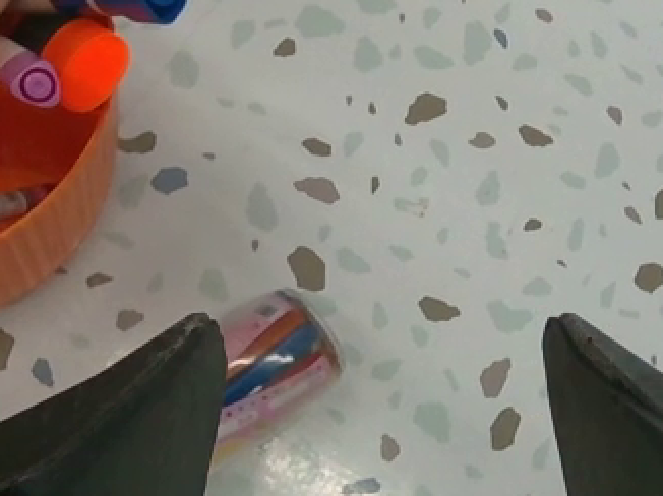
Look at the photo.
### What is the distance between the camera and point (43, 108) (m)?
0.260m, roughly.

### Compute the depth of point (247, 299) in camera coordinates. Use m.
0.345m, roughly.

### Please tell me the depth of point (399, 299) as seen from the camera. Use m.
Roughly 0.360m.

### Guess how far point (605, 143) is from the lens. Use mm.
Approximately 409mm.

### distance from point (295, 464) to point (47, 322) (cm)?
Estimated: 11.4cm.

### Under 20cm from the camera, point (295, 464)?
no

